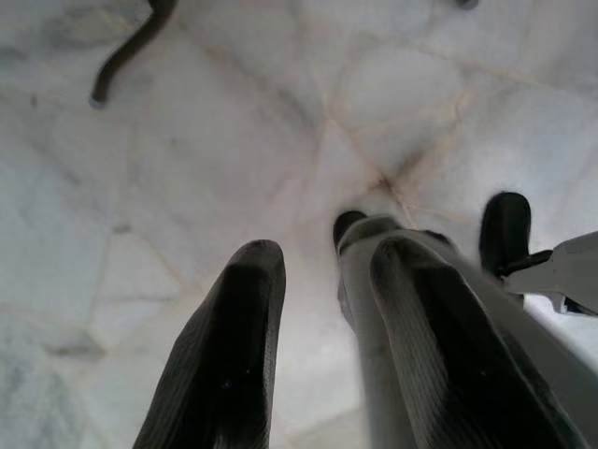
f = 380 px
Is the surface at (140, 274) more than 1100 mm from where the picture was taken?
Nope

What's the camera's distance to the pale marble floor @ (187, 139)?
636 mm

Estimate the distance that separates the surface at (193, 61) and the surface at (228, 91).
77 mm

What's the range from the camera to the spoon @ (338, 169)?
Not in frame

